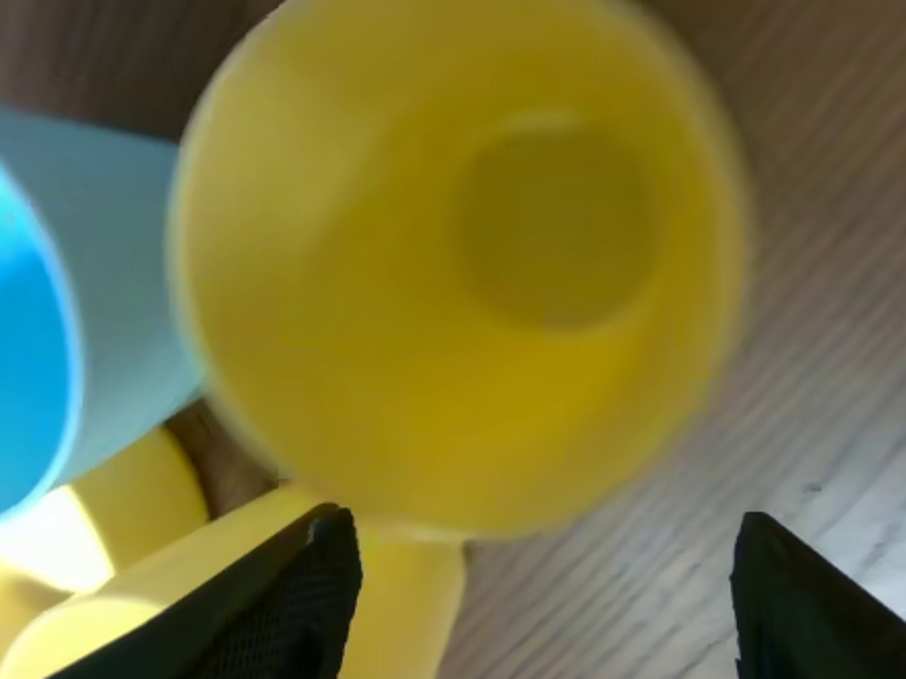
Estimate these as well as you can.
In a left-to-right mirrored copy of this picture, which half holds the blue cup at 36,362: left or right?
right
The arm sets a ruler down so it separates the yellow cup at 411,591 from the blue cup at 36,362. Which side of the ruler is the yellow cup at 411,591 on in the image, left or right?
right
